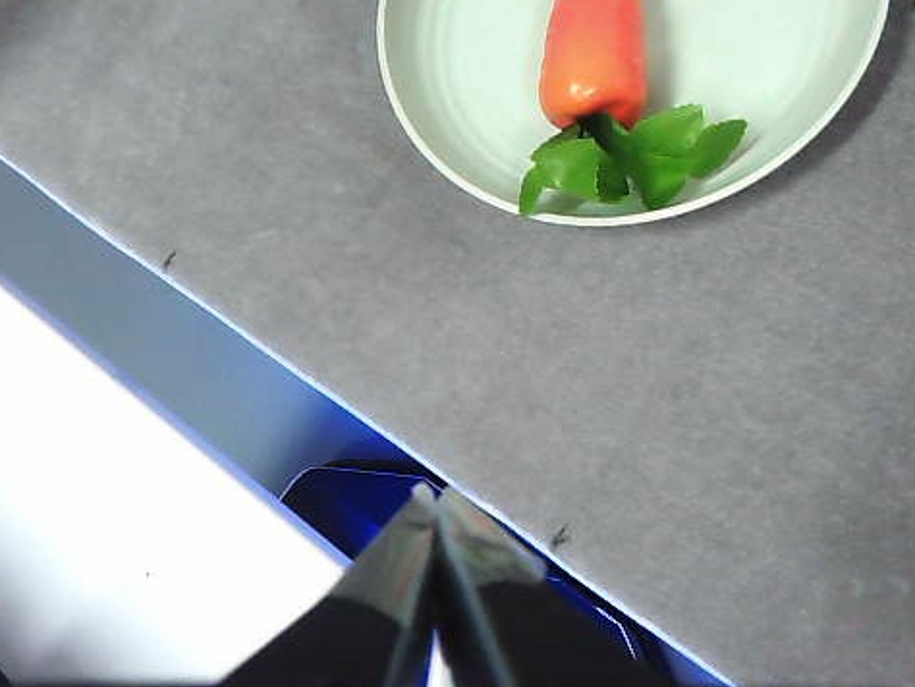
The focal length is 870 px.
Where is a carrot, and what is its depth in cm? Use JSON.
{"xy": [597, 31], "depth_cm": 32.6}
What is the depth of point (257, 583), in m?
0.38
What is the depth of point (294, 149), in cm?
39.8
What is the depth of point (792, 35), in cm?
34.2
